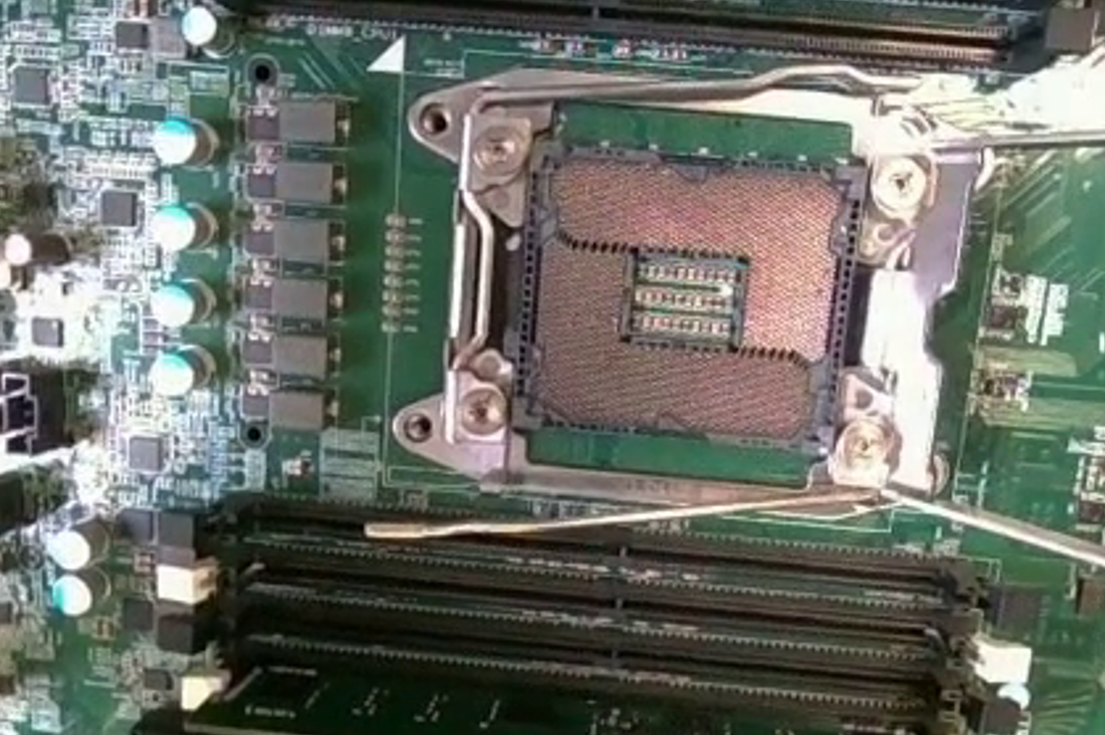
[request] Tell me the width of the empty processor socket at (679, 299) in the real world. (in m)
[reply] ~0.055 m
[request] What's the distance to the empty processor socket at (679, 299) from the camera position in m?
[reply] ~0.187 m
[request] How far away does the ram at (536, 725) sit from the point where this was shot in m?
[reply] ~0.188 m
